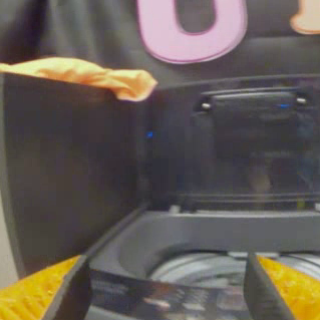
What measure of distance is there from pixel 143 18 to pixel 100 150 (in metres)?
0.498

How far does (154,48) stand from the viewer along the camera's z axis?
2.502ft

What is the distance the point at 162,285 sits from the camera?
0.305 m

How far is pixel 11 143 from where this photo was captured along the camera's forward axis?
0.907 feet

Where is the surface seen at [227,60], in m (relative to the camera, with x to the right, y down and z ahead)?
(0.148, -0.251, 0.685)

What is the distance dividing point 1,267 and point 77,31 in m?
0.718

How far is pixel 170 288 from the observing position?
0.298 m

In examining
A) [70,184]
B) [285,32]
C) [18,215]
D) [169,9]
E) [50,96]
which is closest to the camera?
[18,215]

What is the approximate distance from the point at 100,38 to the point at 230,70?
1.190 ft

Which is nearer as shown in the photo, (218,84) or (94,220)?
(94,220)

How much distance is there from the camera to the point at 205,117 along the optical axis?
19.73 inches

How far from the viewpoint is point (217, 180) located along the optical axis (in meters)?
0.514

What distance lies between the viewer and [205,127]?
504mm

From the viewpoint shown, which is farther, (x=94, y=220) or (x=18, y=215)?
(x=94, y=220)

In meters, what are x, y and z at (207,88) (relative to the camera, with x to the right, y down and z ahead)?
(0.072, -0.125, 0.491)

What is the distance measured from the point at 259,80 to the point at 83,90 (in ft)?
0.842

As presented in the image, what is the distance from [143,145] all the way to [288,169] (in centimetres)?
23.9

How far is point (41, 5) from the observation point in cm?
78.0

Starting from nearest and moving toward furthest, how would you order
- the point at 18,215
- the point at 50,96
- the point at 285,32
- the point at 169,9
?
the point at 18,215, the point at 50,96, the point at 285,32, the point at 169,9

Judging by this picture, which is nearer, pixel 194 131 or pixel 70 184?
pixel 70 184

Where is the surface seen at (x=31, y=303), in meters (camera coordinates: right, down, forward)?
(-0.048, 0.062, 0.106)

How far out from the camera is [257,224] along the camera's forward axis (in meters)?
0.465

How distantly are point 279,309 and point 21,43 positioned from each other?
891mm
